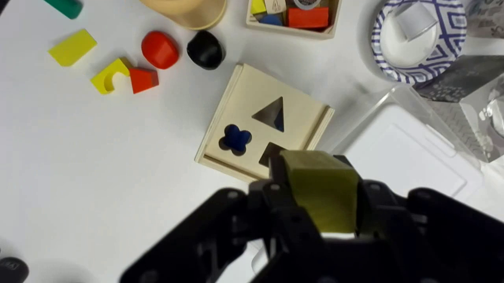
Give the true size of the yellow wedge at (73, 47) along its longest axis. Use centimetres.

around 7 centimetres

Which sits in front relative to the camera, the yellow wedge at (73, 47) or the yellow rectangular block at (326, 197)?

the yellow rectangular block

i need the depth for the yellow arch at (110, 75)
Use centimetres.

around 46 centimetres

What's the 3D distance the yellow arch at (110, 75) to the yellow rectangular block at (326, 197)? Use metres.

around 0.44 metres

